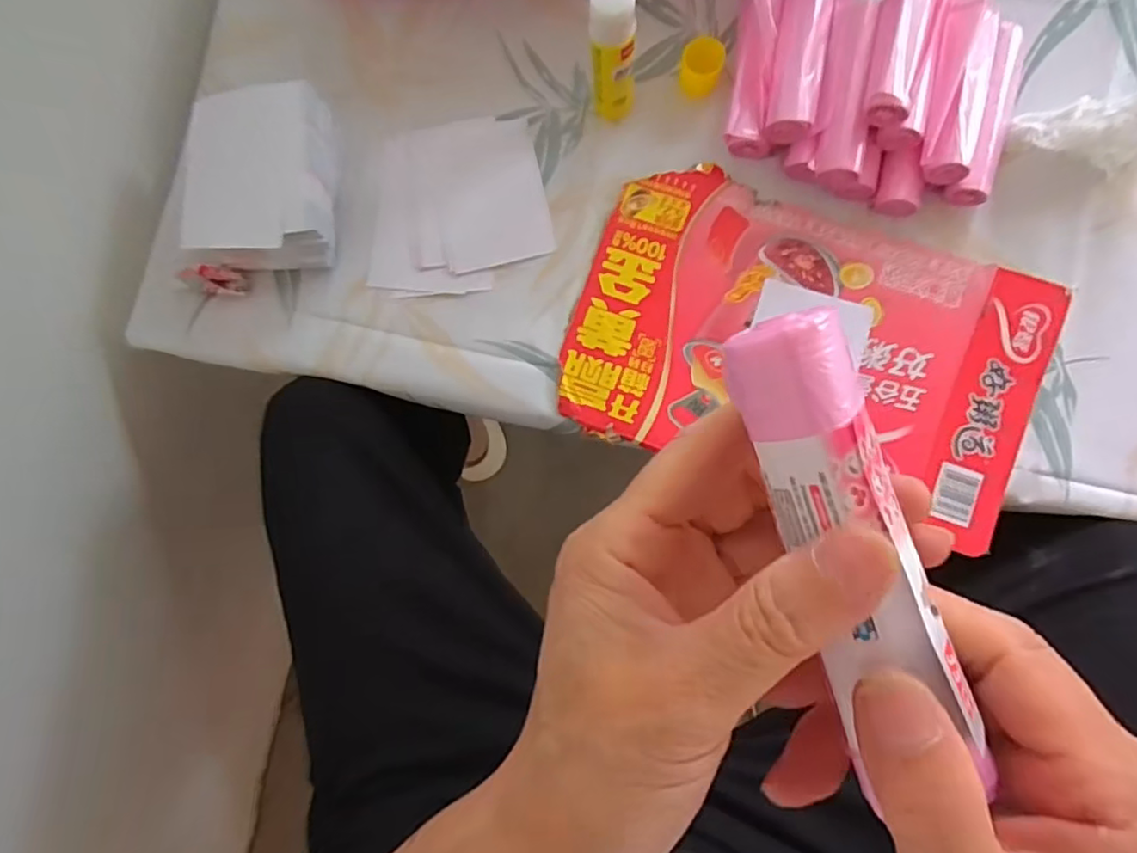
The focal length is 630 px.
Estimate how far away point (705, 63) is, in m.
0.459
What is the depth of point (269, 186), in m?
0.445
